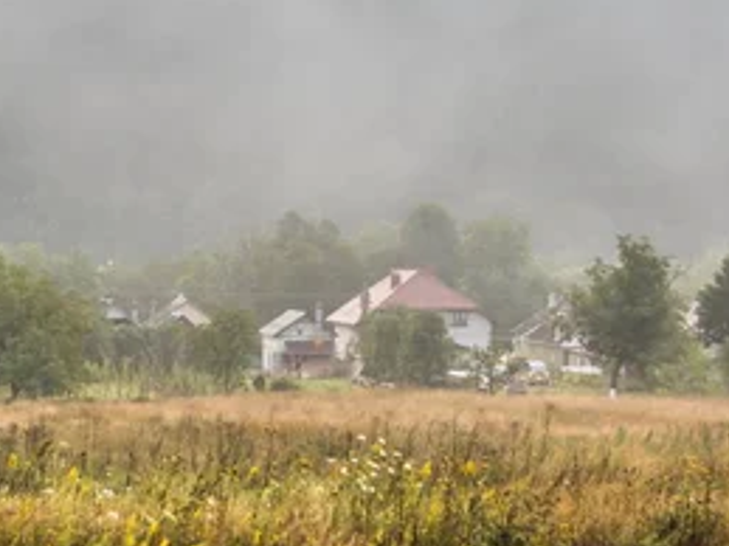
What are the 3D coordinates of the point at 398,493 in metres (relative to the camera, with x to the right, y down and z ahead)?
(0.30, 1.93, 8.41)

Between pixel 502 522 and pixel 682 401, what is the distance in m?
32.8

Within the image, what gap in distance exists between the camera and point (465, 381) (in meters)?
73.4

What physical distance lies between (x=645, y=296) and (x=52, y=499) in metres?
48.7

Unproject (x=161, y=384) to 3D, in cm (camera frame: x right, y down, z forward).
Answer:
(-1061, 582, 5048)

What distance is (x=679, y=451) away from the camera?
1519cm

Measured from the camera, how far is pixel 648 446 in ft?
54.3

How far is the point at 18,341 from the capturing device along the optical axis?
50.7 m

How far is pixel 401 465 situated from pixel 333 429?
865cm

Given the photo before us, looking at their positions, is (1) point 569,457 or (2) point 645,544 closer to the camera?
(2) point 645,544

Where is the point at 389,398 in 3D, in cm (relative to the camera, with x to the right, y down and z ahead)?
(91, 437, 3348)

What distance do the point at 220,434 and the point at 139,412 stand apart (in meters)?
10.8

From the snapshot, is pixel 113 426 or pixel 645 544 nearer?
pixel 645 544

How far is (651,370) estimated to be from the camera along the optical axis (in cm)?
6573

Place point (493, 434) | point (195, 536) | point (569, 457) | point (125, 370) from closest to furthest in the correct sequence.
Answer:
point (195, 536) < point (569, 457) < point (493, 434) < point (125, 370)

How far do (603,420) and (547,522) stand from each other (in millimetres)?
18725

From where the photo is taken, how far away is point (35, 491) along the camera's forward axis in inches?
354

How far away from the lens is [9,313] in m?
51.9

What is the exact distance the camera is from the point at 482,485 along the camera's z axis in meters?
8.92

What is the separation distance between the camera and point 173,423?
19468mm

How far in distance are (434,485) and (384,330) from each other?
64.3 meters

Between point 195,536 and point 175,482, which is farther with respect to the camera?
point 175,482

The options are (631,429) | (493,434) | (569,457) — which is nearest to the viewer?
(569,457)
